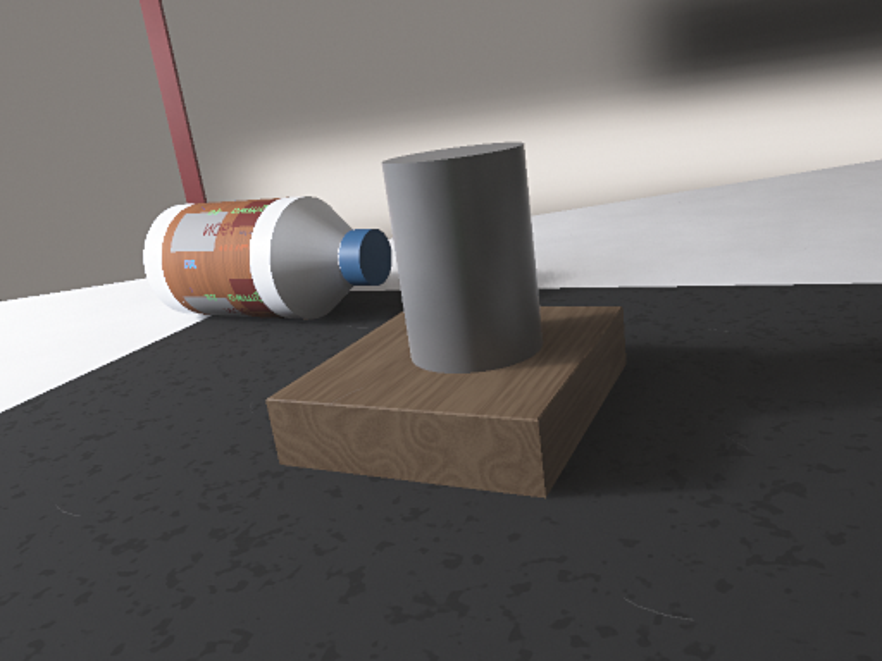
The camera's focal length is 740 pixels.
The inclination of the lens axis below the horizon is 17°.
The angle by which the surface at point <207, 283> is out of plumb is 10°.
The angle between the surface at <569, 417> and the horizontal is 90°.
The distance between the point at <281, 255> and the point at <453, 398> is 192 millimeters.
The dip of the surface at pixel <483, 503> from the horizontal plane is 0°.
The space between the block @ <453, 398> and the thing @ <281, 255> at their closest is 61 millimeters.
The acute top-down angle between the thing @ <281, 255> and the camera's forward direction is 58°.
